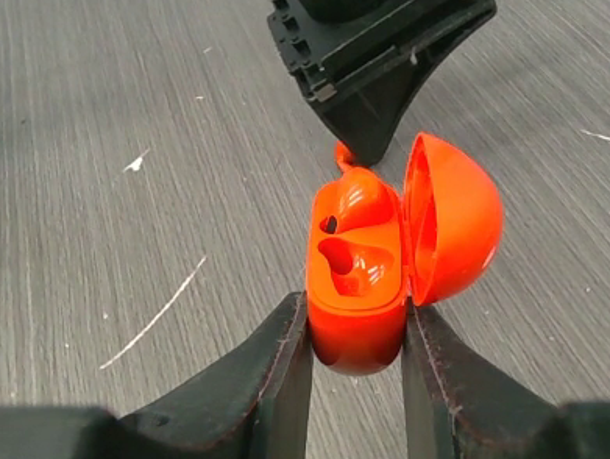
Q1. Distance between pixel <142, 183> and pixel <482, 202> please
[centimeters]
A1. 30.8 centimeters

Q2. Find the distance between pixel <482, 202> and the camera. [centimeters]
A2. 11.5 centimeters

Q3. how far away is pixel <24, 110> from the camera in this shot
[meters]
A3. 0.458 meters

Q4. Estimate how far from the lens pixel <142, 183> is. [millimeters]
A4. 392 millimeters

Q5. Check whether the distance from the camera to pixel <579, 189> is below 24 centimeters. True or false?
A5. false

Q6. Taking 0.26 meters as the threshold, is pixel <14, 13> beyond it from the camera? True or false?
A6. true

